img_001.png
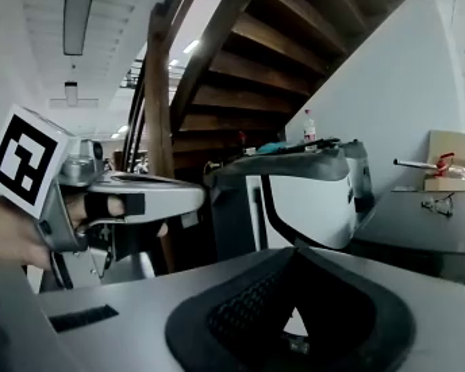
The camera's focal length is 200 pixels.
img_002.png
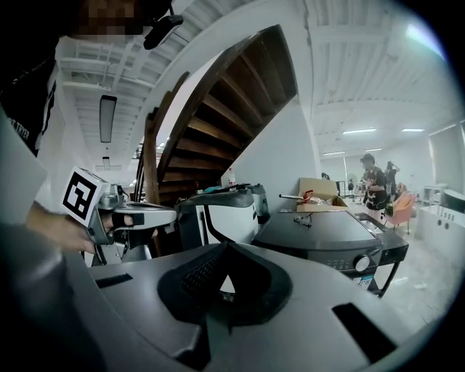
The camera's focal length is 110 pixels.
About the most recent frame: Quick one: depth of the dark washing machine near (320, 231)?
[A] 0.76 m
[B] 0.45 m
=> [B]
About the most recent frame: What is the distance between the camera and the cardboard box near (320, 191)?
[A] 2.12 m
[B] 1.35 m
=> [B]
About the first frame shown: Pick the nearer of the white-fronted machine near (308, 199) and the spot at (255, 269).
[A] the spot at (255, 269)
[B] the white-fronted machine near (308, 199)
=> [A]
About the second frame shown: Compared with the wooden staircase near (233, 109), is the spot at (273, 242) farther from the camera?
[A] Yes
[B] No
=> [B]
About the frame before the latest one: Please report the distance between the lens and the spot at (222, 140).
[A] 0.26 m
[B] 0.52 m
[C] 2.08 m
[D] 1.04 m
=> [C]
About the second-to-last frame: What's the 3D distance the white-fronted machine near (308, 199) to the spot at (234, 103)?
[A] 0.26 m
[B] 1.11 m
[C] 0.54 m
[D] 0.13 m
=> [B]
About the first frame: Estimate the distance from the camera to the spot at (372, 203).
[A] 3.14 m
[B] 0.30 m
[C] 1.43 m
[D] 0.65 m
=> [C]
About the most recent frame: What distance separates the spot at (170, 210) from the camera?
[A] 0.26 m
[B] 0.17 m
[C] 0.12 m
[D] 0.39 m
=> [B]
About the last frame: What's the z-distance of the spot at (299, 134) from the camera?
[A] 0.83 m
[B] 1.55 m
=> [B]
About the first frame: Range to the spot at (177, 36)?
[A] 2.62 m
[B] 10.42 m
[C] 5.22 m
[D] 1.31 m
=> [D]
